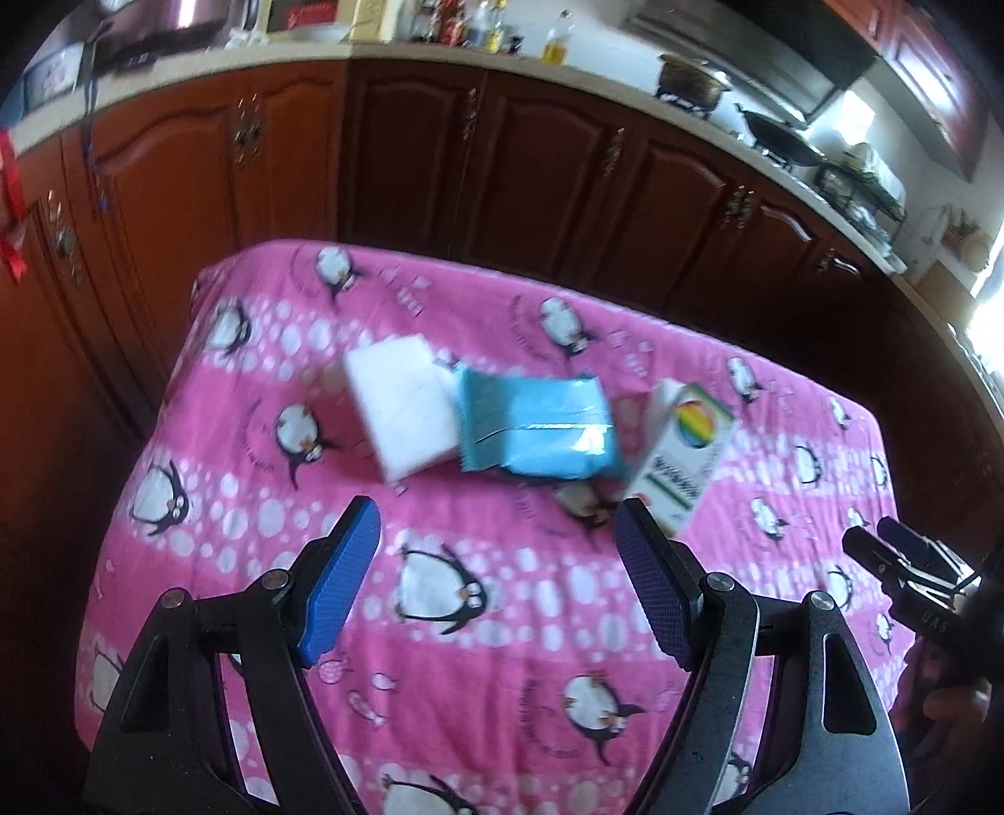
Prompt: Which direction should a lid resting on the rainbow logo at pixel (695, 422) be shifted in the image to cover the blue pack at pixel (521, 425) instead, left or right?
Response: Left.

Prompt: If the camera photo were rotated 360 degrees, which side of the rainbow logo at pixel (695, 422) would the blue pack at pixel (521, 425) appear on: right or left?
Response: Left.

